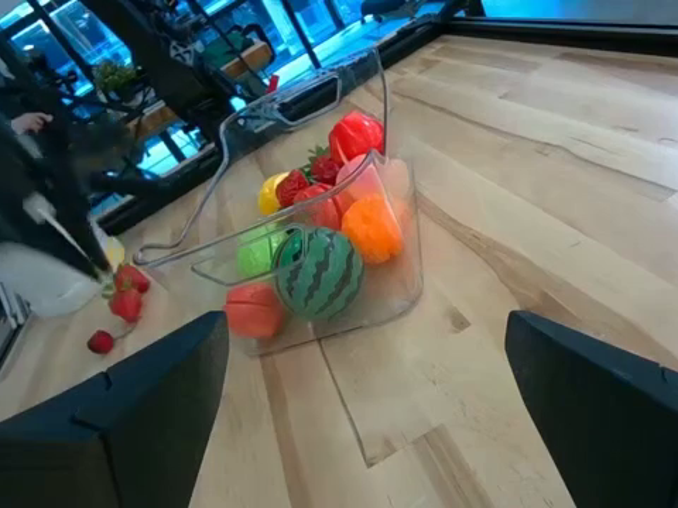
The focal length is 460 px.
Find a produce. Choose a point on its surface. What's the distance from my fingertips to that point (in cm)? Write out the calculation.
Where the fingertips would meet: at (382, 332), depth ≈ 10.9 cm
Produce: at (356, 134), depth ≈ 42.2 cm
Forward = object depth - fingertip depth = 42.2 - 10.9 = 31.3 cm
Right of the fingertips ≈ 0.7 cm
Down from the fingertips ≈ -12.8 cm
Total distance = √(forward² + right² + down²) = √(31.3² + 0.7² + (-12.8)²) = 33.8 cm
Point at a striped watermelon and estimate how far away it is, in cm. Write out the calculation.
Pixel: (318, 284)
Opposite edges: (316, 229), (323, 317)
Size in the image = √((323 - 316)² + (317 - 229)²) = 88 px
Real size ≈ 5.7 cm
Depth = focal length · real size / size in the image = 460 · 5.7 / 88 = 29.8 cm
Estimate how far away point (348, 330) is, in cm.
31.2
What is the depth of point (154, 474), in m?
0.07
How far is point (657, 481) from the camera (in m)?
0.07
